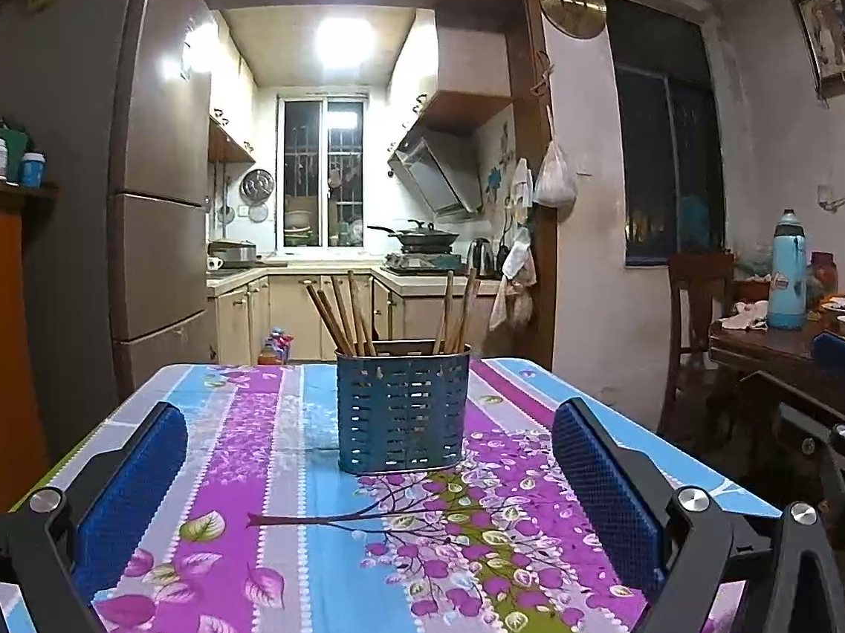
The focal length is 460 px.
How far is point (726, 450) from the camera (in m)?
1.50
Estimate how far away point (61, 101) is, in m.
0.92
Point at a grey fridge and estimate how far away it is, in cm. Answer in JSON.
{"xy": [85, 53], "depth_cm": 91.5}
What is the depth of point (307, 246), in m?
3.89
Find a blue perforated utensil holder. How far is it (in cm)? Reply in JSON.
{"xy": [403, 402], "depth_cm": 47.1}
